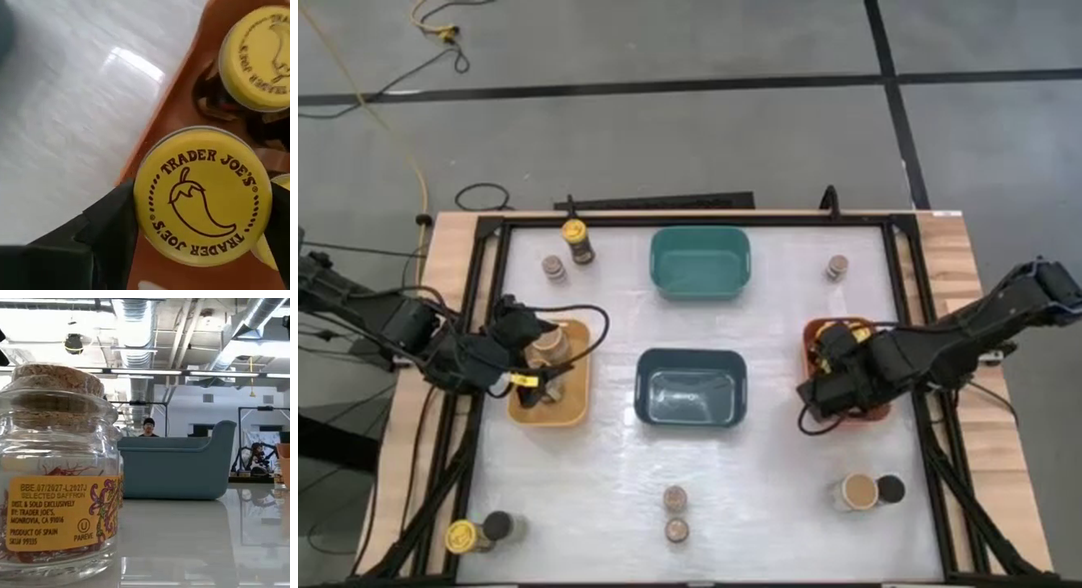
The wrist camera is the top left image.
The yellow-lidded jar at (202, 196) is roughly 4.5 cm across.
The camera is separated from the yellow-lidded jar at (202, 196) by 8.5 cm.
